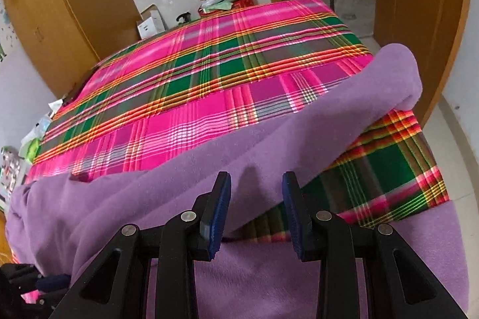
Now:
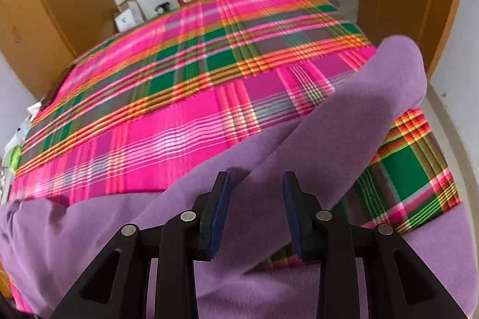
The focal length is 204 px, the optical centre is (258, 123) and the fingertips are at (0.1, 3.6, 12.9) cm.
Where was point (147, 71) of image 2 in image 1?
[166, 75]
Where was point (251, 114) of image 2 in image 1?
[253, 113]
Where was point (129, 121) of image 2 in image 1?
[148, 116]
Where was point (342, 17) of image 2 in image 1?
[346, 29]
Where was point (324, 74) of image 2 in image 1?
[321, 80]
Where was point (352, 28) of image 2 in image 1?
[354, 39]
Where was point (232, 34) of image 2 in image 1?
[243, 45]
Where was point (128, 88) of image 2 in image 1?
[148, 89]
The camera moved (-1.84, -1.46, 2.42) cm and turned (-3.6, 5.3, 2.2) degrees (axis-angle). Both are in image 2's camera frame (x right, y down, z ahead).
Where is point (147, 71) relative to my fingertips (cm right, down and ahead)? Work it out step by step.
Same point in image 1: (166, 75)
Lens distortion: too large to triangulate
Depth by eye ≈ 25.4 cm
Right of the camera ≈ -15.9 cm
Down from the camera ≈ -7.5 cm
Offset = (right, down, depth) - fingertips = (-15.9, -7.5, 25.4) - (0.1, 3.6, 12.9) = (-16.0, -11.1, 12.5) cm
Between the fingers? no
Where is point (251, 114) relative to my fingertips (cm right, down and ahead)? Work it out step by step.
Same point in image 1: (253, 113)
Lens distortion: small
With the camera's turn undone = (253, 113) rotated by (3.6, -5.3, -2.2) degrees = (233, 101)
Parallax in x = 233 - 251 = -18 px
Pixels from centre = 233 - 258 = -25 px
Depth = (focal length × move right - pixels from centre × move ahead) / parallax = (204 × (-1.84) - (-25) × 2.42) / (-18) = (-375.36 - (-60.5)) / (-18) = -314.86 / (-18) = 17.5 cm
Right of the camera = (x - centre x) × depth / focal length = (251 - 258) × 17.5 / 204 = -0.6 cm
Down from the camera = (y - centre y) × depth / focal length = (114 - 123) × 17.5 / 204 = -0.8 cm
Offset = (right, down, depth) - fingertips = (-0.6, -0.8, 17.5) - (0.1, 3.6, 12.9) = (-0.7, -4.4, 4.6) cm
Between the fingers? no
